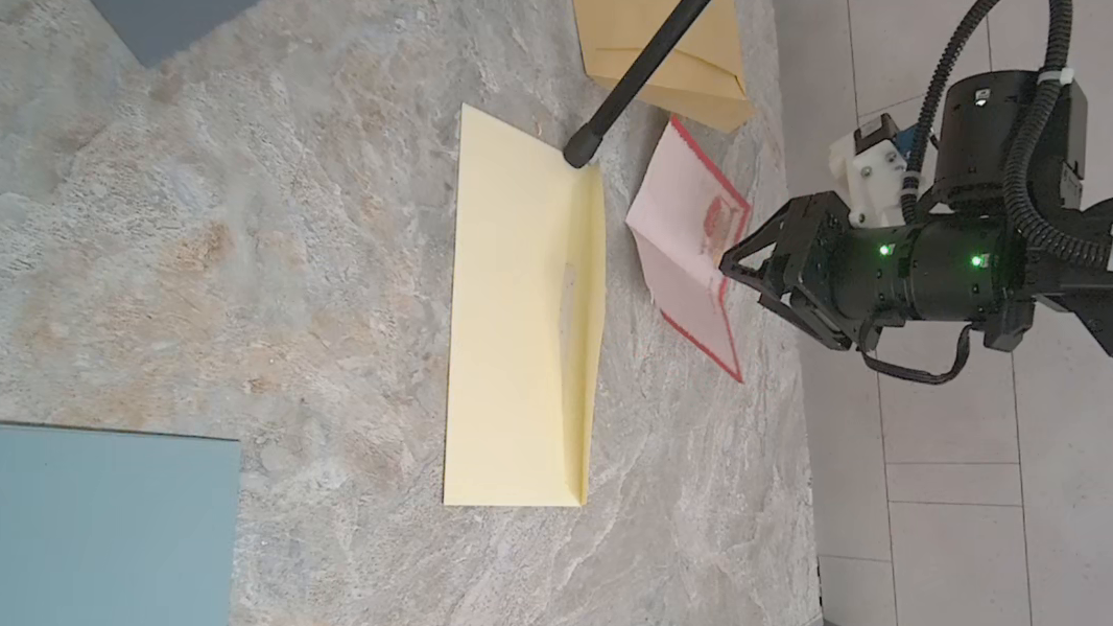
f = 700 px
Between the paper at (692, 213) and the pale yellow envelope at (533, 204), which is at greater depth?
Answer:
paper
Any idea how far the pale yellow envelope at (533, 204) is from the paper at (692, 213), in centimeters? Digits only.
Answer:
17.6
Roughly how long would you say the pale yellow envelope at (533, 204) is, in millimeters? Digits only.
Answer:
216
